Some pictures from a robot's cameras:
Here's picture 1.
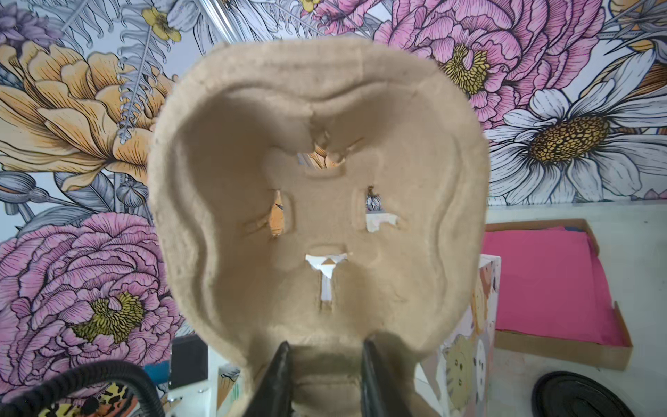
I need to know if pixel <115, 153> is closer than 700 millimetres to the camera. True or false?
True.
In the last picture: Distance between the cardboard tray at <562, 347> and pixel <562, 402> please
Around 68 millimetres.
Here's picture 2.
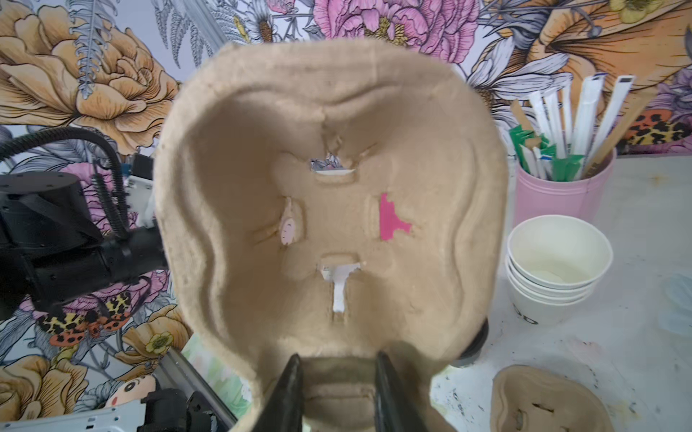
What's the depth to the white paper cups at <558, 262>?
Around 299 millimetres.
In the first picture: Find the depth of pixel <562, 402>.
Around 276 millimetres.
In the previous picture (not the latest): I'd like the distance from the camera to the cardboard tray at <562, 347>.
Around 313 millimetres.
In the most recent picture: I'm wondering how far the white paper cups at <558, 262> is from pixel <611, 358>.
Around 145 millimetres.
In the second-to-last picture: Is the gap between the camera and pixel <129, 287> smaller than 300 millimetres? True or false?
False.
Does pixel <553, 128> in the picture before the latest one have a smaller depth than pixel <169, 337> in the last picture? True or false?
True.
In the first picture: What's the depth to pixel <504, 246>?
Around 433 millimetres.
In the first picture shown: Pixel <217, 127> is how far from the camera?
Around 72 millimetres.
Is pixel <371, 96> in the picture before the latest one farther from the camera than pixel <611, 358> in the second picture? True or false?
False.
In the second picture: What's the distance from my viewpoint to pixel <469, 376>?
Around 364 millimetres.
